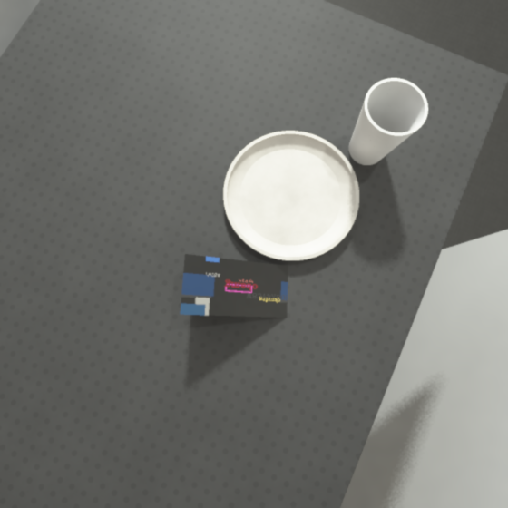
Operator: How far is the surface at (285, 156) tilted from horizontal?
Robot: Roughly 0°.
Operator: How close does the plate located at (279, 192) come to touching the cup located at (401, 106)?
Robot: Roughly 13 millimeters.
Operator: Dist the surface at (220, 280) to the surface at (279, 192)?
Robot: Roughly 142 millimeters.
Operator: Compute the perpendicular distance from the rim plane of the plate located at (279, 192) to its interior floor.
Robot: Roughly 10 millimeters.
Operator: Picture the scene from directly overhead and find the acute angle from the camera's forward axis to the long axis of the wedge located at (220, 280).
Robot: Roughly 87°.
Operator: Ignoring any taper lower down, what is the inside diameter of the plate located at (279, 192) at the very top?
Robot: Roughly 163 millimeters.
